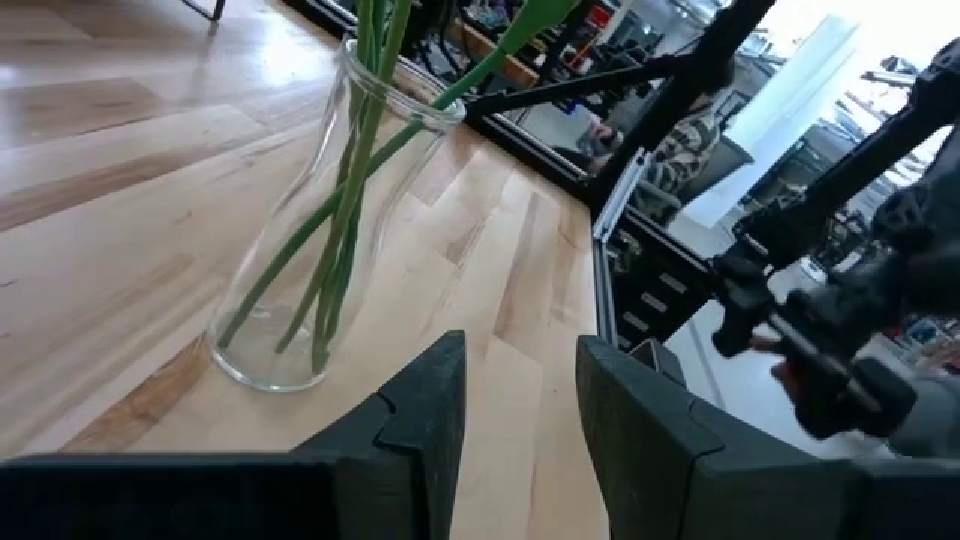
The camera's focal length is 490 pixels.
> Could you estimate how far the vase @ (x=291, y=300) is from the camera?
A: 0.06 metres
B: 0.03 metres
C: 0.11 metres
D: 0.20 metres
D
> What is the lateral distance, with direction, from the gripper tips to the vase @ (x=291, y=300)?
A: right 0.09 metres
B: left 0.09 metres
B
